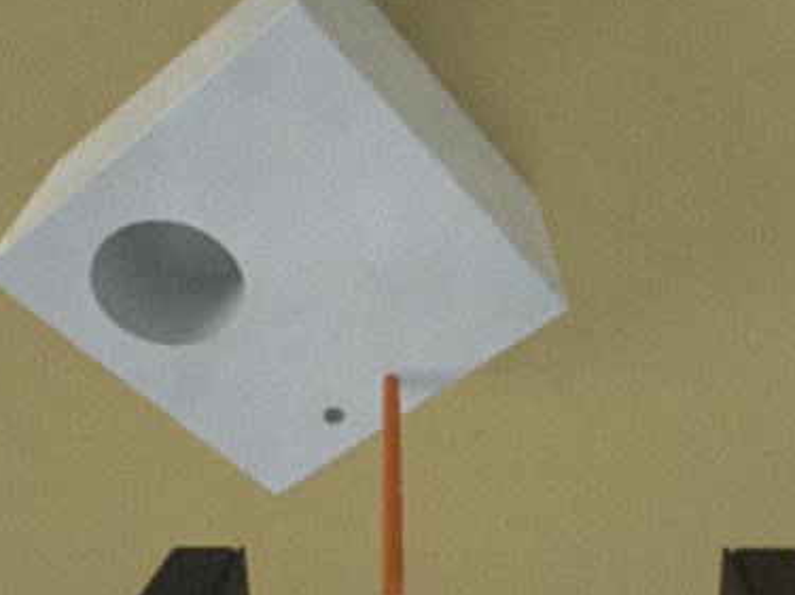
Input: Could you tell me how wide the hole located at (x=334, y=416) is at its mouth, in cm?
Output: 0.6
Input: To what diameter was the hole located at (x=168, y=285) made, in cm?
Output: 3.4
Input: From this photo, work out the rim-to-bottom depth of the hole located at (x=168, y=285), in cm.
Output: 2.9
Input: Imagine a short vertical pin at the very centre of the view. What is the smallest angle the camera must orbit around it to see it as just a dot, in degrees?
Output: 35
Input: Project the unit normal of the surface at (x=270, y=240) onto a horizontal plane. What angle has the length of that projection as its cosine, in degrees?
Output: 90
